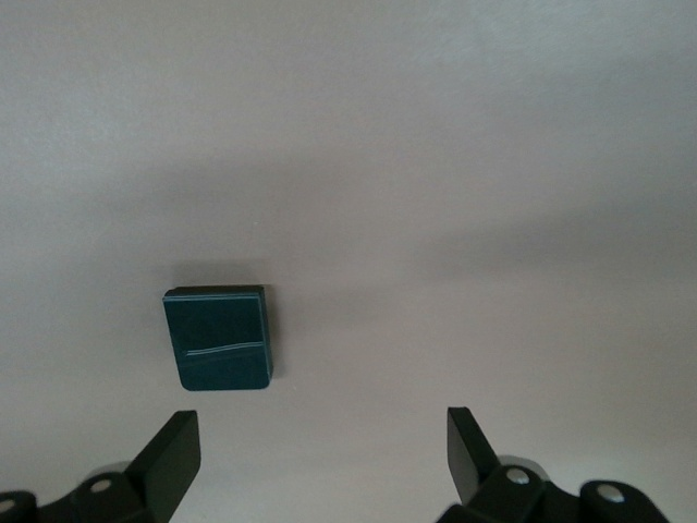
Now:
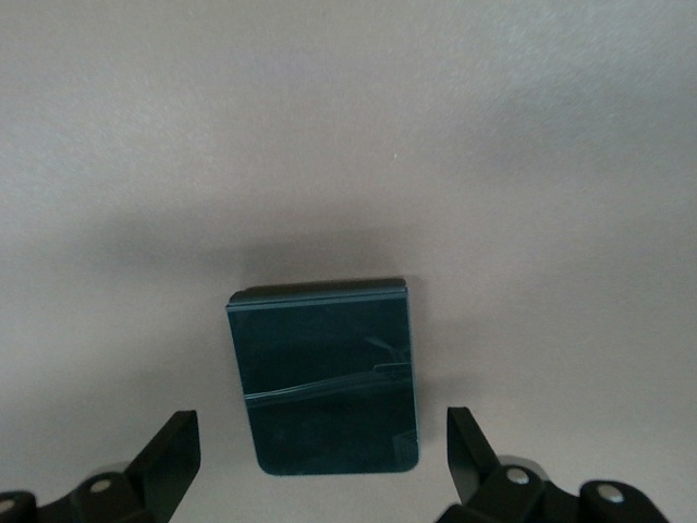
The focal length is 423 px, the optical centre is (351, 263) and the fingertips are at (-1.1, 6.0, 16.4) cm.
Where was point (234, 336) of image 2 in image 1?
[168, 316]
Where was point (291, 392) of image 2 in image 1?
[205, 352]
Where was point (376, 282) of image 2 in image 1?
[251, 288]
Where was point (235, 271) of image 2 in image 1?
[168, 277]
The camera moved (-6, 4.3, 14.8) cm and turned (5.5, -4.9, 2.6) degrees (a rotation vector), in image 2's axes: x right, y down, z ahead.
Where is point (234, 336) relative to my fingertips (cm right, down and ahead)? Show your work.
In image 1: (168, 316)
Lens distortion: small, but the point shifts too little to triangulate reliably
Depth ≈ 16.1 cm
Right of the camera = (x − centre x) × depth / focal length = (234 − 351) × 16.1 / 423 = -4.5 cm
Down from the camera = (y − centre y) × depth / focal length = (336 − 263) × 16.1 / 423 = 2.8 cm
Offset = (right, down, depth) − fingertips = (-4.5, 2.8, 16.1) − (-1.1, 6.0, 16.4) = (-3.4, -3.2, -0.3) cm
Between the fingers? no
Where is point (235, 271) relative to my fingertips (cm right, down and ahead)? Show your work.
In image 1: (168, 277)
Lens distortion: small
Corrected for the turn = (168, 277) rotated by (-5.5, 4.9, -2.6) degrees = (210, 324)
Disparity in y = 324 − 271 = 53 px
Pixels from centre = 324 − 263 = 61 px
Depth = (focal length × move down − pixels from centre × move ahead) / disparity = (423 × 4.3 − 61 × 14.8) / 53 = (1818.9 − 902.8) / 53 = 916.1 / 53 = 17.3 cm
Right of the camera = (x − centre x) × depth / focal length = (235 − 351) × 17.3 / 423 = -4.7 cm
Down from the camera = (y − centre y) × depth / focal length = (271 − 263) × 17.3 / 423 = 0.3 cm
Offset = (right, down, depth) − fingertips = (-4.7, 0.3, 17.3) − (-1.1, 6.0, 16.4) = (-3.6, -5.7, 0.9) cm
Between the fingers? no
